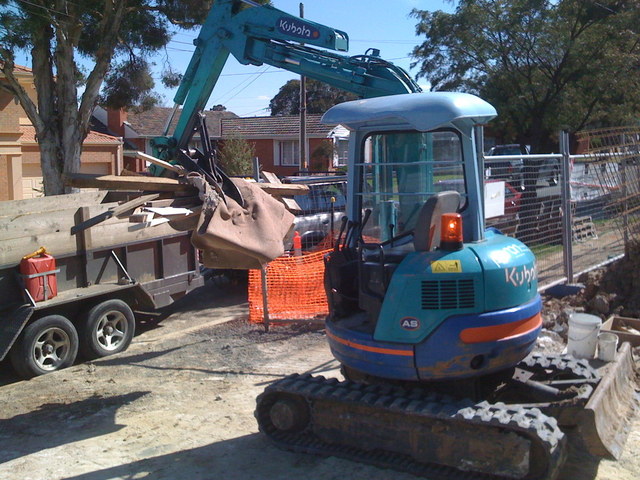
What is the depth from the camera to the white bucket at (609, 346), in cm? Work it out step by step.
Opposite edges: (608, 332), (608, 362)
Physical size across the line of sight ~ 27.4 cm
Size in the image = 362 - 332 = 30 px
Focal length ~ 690 px
Depth = focal length * physical size / size in the image = 690 * 27.4 / 30 = 630.2 cm
